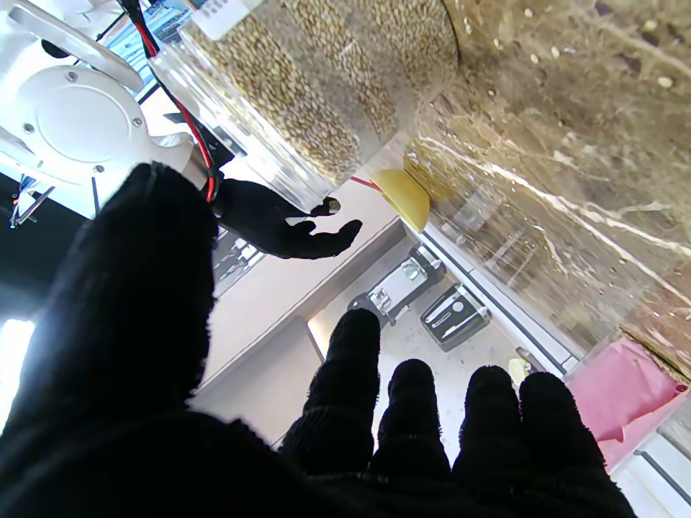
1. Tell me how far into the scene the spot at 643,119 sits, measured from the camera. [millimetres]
97
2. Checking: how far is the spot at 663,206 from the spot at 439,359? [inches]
24.1
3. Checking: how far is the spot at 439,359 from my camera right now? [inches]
27.2
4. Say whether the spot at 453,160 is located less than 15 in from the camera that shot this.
Yes.
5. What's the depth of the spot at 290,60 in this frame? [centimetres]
13.1
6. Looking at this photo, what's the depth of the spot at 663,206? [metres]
0.116
